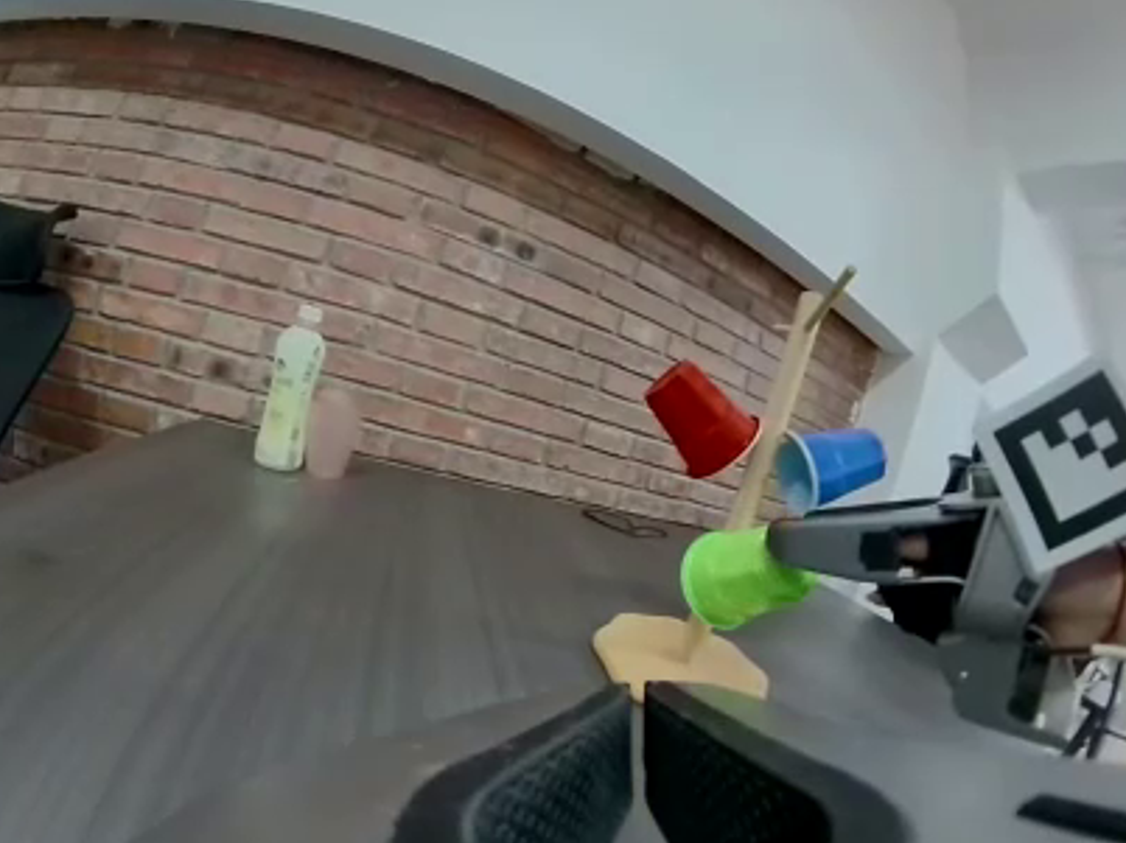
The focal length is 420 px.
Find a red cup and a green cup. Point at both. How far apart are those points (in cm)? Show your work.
Red cup: pixel (690, 404), depth: about 30.5 cm
Green cup: pixel (732, 581), depth: about 24.9 cm
Gap across the image: about 11.7 cm
Depth gap = 30.5 - 24.9 = 5.6 cm
Total distance = sqrt(gap across the image^2 + depth gap^2) = sqrt(11.7^2 + 5.6^2) = 13.0 cm
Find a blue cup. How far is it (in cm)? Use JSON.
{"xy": [822, 469], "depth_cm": 30.2}
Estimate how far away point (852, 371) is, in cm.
117.6
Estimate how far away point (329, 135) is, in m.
0.53
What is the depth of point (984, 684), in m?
0.15
